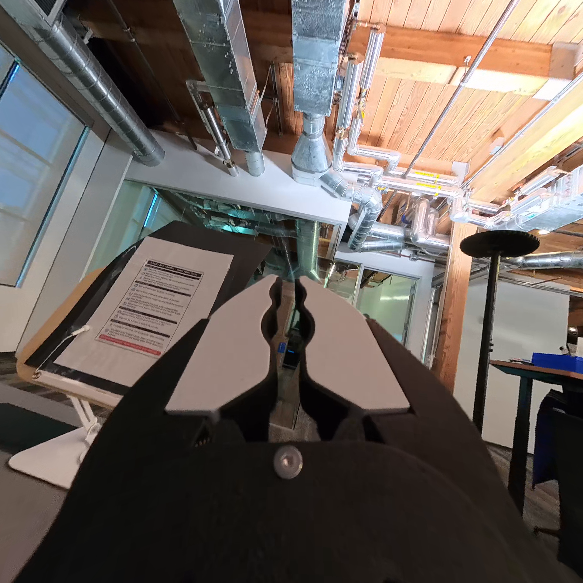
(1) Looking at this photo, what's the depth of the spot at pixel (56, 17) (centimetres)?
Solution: ~173.4 centimetres
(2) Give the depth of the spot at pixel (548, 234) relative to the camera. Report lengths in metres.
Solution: ~3.766 metres
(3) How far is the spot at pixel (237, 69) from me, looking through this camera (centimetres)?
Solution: ~179.5 centimetres
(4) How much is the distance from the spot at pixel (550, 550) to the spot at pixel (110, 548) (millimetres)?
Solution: ~3024 millimetres
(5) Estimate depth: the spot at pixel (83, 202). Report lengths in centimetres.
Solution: ~301.6 centimetres
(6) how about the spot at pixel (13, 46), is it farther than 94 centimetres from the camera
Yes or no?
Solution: yes
